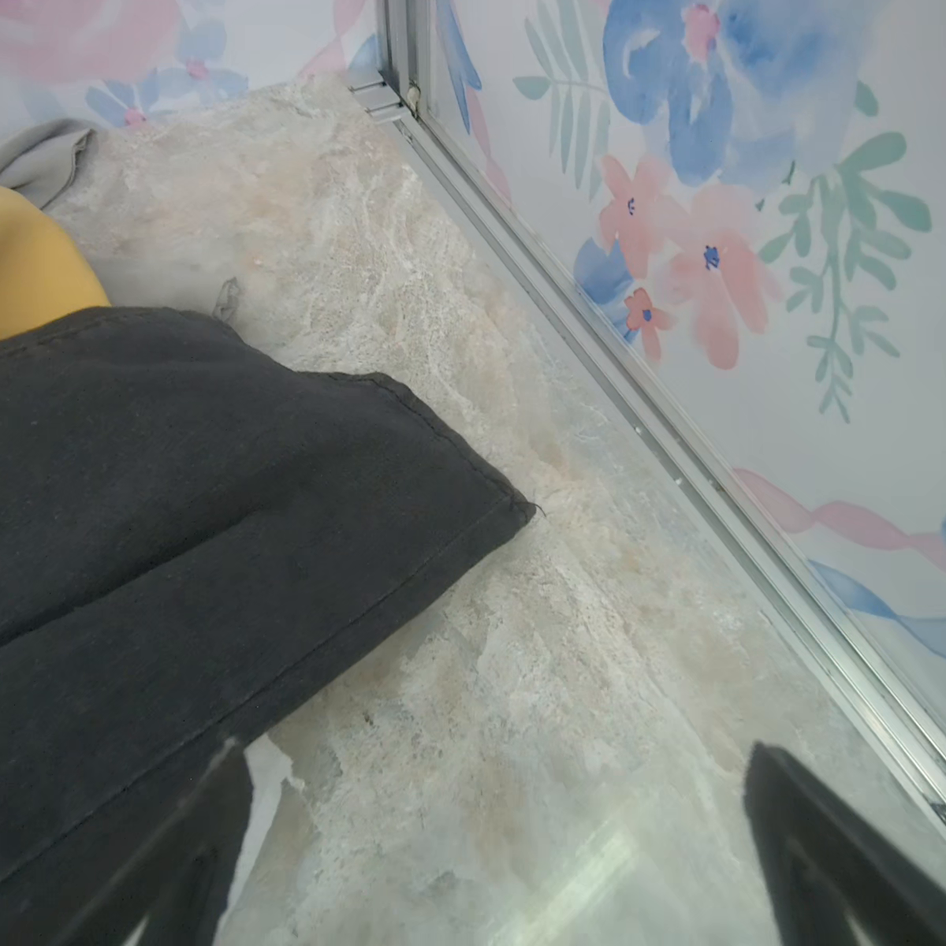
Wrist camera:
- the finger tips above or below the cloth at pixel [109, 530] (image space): below
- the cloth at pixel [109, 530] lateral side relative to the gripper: left
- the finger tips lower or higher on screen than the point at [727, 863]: higher
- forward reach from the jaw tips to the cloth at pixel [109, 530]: 8 centimetres
